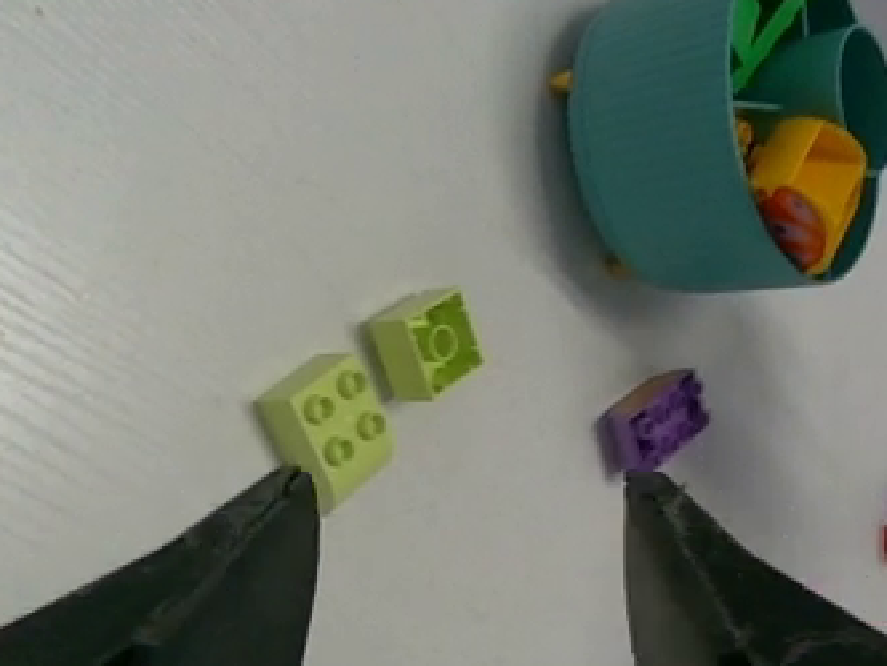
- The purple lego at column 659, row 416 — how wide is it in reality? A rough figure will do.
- Around 35 mm across.
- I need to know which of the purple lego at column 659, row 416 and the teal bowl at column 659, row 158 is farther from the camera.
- The purple lego is farther.
